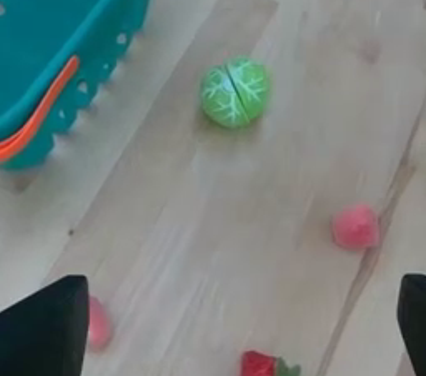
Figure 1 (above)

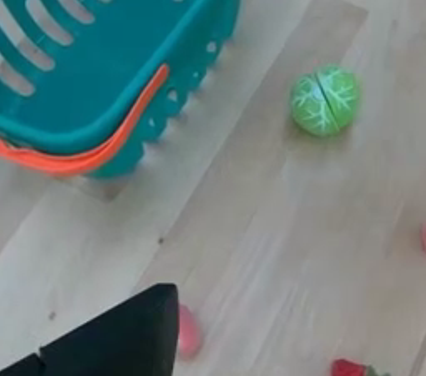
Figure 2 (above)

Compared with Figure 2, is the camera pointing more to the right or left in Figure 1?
Right
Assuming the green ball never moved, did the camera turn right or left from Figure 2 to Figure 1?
Right
